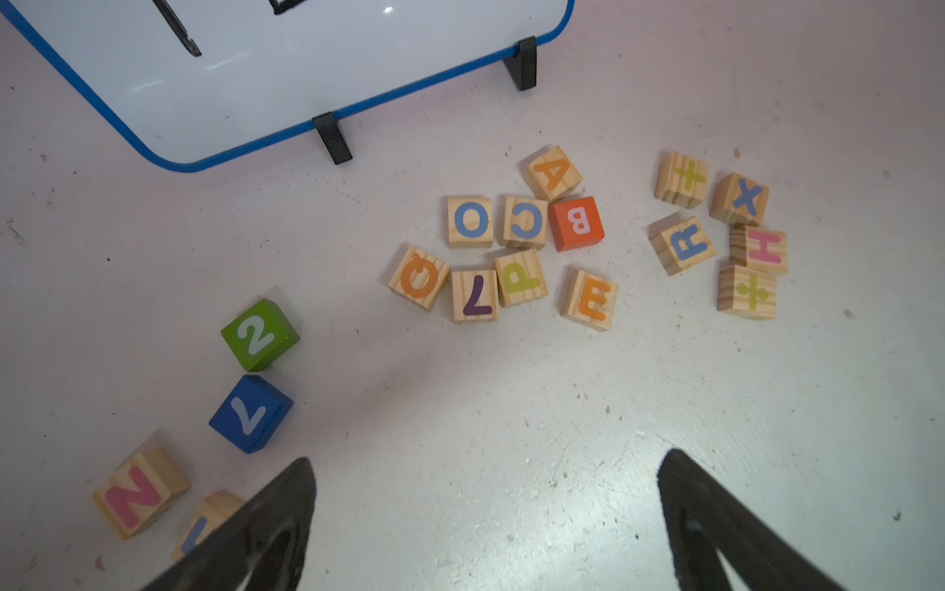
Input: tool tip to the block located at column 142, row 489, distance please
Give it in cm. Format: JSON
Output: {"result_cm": 19.8}
